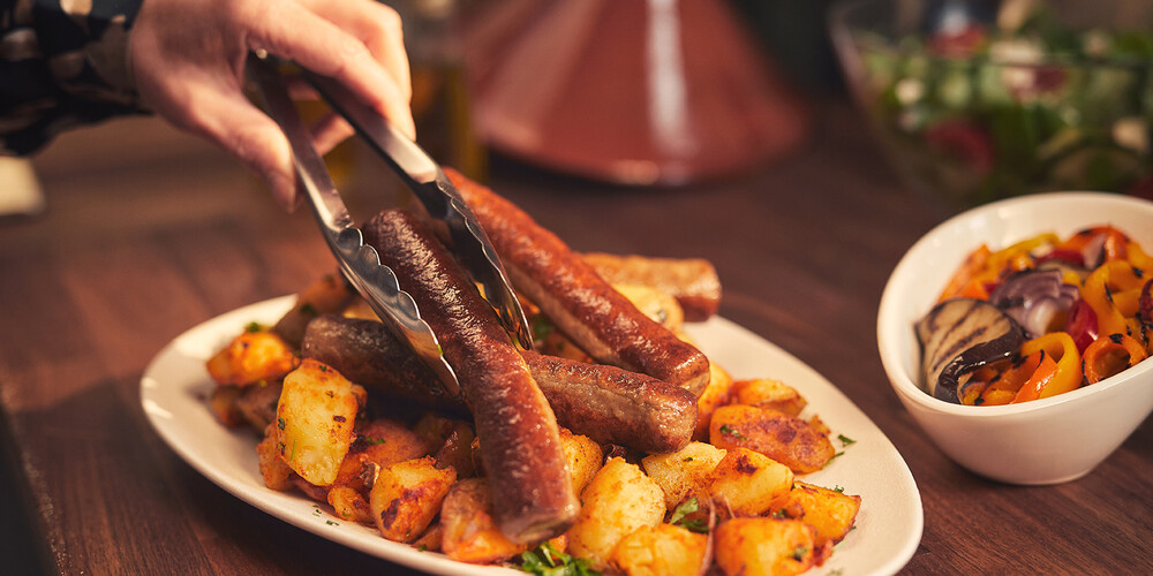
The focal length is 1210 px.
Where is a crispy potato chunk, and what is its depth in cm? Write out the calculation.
Location: (771, 437)
Endpoints: (713, 418), (833, 454)
Size in pixels = sqrt((833 - 713)^2 + (454 - 418)^2) = 125 px
Real size ≈ 4.4 cm
Depth = focal length * real size / size in pixels = 1210 * 4.4 / 125 = 42.6 cm
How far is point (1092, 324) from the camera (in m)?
0.432
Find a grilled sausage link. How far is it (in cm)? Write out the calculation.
Location: (558, 381)
Endpoints: (306, 343), (693, 423)
Size in pixels = sqrt((693 - 306)^2 + (423 - 343)^2) = 395 px
Real size ≈ 13.2 cm
Depth = focal length * real size / size in pixels = 1210 * 13.2 / 395 = 40.4 cm
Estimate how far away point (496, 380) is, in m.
0.388
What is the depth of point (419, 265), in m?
0.423
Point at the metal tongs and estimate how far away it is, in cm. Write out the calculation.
Location: (352, 236)
Endpoints: (255, 54), (527, 349)
Size in pixels = sqrt((527 - 255)^2 + (349 - 54)^2) = 401 px
Real size ≈ 14.4 cm
Depth = focal length * real size / size in pixels = 1210 * 14.4 / 401 = 43.5 cm
